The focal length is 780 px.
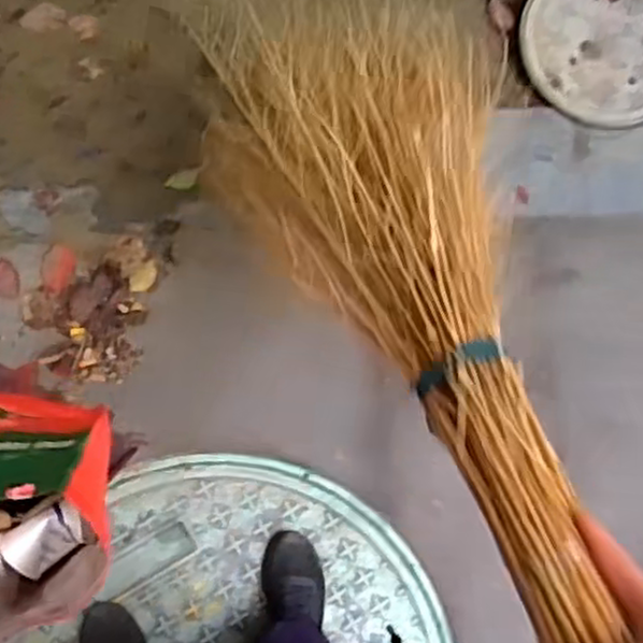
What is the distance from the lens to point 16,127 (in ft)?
4.260

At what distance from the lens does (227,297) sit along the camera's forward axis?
130.0 centimetres

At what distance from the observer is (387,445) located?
51.51 inches

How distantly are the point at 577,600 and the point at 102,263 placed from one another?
3.213 feet

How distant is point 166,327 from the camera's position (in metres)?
1.287

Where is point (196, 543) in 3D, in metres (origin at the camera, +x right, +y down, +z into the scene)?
(-0.201, 0.356, 1.251)

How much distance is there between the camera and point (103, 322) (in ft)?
4.135

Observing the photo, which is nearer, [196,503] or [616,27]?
[196,503]

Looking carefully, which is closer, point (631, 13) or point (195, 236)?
point (195, 236)

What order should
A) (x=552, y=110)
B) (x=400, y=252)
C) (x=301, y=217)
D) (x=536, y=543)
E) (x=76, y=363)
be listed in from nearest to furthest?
(x=536, y=543) → (x=400, y=252) → (x=301, y=217) → (x=76, y=363) → (x=552, y=110)

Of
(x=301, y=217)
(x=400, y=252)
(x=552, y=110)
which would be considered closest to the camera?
(x=400, y=252)

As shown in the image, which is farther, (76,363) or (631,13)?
(631,13)

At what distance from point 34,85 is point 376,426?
0.818 m

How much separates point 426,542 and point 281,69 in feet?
2.634

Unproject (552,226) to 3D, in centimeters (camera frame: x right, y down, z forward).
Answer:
(42.6, -17.6, 144.6)

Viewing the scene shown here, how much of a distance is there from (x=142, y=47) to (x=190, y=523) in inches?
32.27

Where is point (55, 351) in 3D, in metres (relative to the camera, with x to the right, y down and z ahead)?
(-0.427, 0.047, 1.244)

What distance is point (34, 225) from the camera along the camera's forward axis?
4.207 feet

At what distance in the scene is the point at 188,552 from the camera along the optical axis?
4.098ft

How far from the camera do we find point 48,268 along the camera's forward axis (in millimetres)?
1270

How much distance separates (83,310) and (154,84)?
416mm

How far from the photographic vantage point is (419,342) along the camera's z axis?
26.65 inches

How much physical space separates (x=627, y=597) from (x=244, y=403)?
0.875 m
